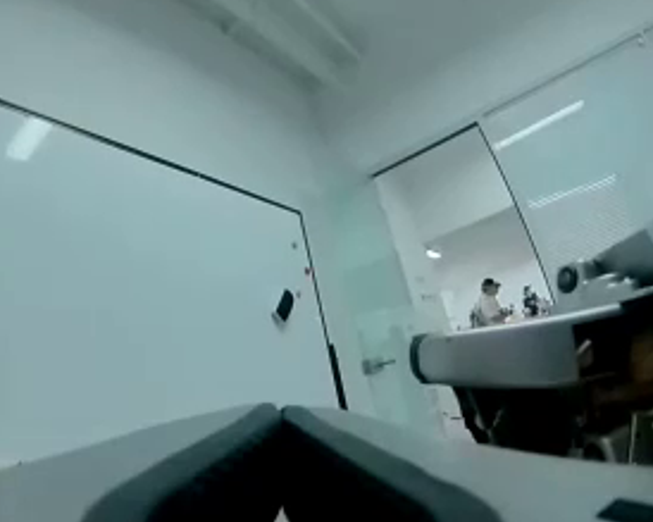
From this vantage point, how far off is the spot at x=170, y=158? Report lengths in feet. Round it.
5 feet

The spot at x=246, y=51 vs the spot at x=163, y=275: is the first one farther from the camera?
yep

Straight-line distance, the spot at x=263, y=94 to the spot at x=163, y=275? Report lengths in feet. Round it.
6 feet

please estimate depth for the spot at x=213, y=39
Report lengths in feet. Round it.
7 feet

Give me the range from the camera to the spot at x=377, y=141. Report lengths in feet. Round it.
8 feet

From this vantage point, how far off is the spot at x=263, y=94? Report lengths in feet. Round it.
8 feet

